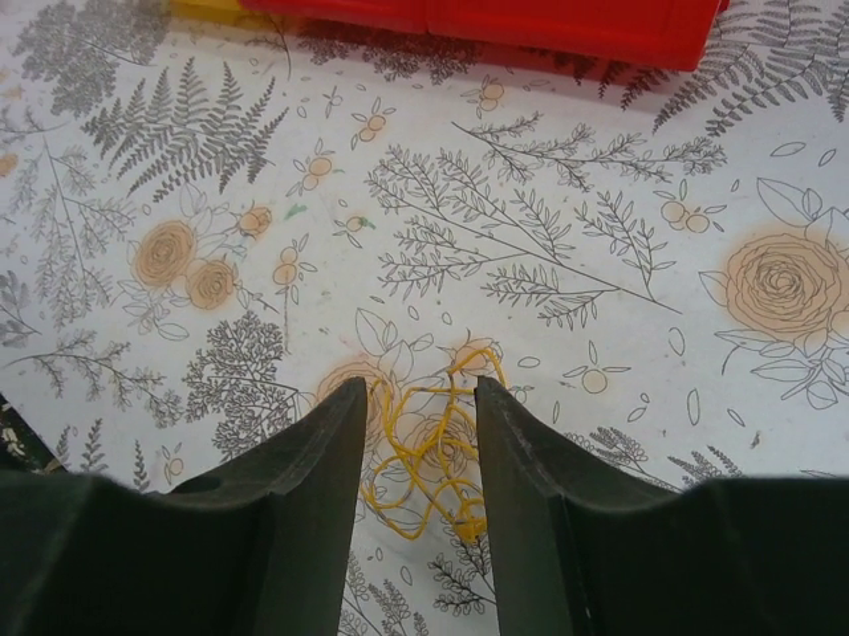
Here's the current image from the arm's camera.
required lateral move for the red plastic tray near 650,32 = right
the red plastic tray near 650,32 depth estimate (mm) = 198
